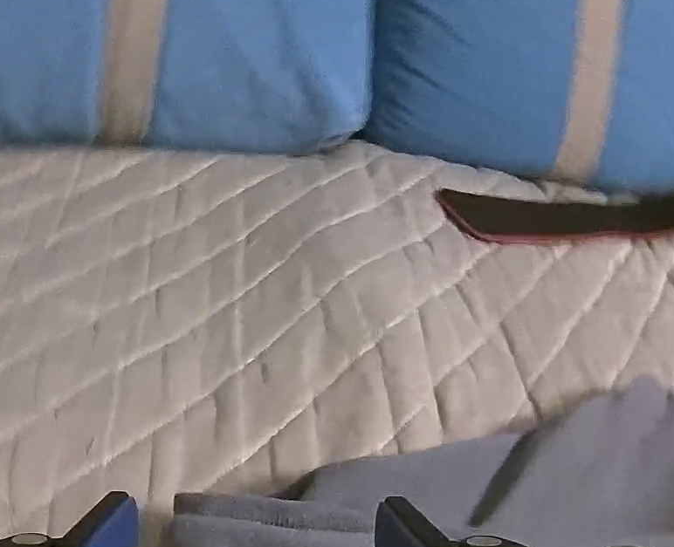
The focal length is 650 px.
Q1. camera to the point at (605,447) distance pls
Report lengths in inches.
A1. The depth is 12.0 inches.

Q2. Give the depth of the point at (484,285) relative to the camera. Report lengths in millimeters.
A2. About 440 millimeters from the camera.

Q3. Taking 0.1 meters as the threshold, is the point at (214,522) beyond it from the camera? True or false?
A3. True.

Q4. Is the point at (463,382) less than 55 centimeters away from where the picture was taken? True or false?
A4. True.

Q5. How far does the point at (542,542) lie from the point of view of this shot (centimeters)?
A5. Close to 25.0 centimeters.

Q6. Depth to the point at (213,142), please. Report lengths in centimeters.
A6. Roughly 50.7 centimeters.

